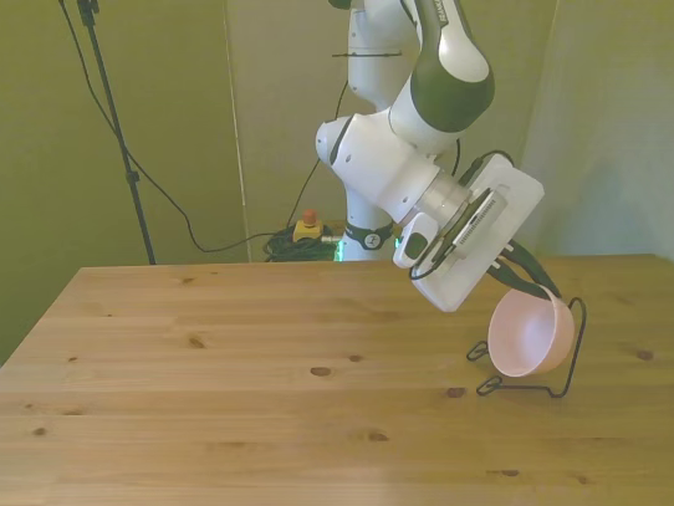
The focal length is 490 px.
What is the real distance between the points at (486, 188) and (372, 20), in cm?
31.6
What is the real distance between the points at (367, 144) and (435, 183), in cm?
9.5
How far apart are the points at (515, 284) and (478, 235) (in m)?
0.079
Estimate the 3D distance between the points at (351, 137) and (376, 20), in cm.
23.9
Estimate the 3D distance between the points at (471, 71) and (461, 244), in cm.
19.9
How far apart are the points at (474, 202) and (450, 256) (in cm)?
7.3
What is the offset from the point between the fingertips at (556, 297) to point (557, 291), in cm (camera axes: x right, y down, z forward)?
-0.4, -0.8, -1.1
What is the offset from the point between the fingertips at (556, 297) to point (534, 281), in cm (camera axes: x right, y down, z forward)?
-3.4, -2.0, -1.0
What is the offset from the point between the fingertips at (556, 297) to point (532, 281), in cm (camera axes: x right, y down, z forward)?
-3.5, -2.0, -1.0
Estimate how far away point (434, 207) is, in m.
0.594
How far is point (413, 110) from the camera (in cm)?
58.7
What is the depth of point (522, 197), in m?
0.611
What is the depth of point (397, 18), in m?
0.682
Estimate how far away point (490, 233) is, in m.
0.616
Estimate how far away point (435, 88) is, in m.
0.550
